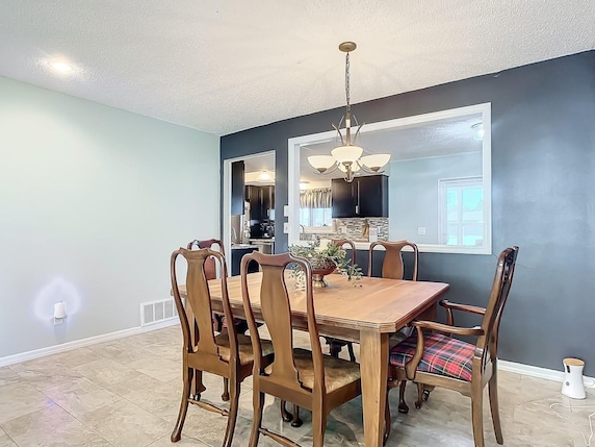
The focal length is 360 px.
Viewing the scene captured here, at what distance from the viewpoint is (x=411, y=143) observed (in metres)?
5.17

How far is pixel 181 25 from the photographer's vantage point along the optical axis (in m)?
2.31

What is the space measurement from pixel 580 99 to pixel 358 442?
9.44 ft

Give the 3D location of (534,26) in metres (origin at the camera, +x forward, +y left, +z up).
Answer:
(2.35, -1.54, 1.28)

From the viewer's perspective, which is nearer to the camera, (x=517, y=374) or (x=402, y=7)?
(x=402, y=7)

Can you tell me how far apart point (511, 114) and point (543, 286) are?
142 centimetres

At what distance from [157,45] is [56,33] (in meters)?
0.64

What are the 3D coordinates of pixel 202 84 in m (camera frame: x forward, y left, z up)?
(3.29, 0.87, 1.27)

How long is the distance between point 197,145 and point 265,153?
3.09 ft

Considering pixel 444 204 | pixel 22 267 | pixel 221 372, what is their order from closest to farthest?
1. pixel 221 372
2. pixel 22 267
3. pixel 444 204

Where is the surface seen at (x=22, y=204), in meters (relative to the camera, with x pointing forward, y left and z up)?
(3.18, 2.47, 0.17)

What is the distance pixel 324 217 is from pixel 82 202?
5207 mm

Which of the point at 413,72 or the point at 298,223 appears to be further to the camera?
the point at 298,223

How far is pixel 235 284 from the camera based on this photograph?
249cm

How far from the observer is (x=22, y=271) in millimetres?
3175

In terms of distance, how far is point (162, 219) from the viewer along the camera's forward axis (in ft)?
14.2

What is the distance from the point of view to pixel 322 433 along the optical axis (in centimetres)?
152

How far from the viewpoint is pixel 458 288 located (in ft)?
10.5

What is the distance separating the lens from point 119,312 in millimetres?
3859

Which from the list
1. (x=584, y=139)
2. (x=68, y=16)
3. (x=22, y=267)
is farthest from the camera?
(x=22, y=267)

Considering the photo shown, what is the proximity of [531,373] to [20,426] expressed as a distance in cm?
358

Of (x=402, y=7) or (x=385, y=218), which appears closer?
(x=402, y=7)

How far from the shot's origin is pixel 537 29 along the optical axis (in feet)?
7.84
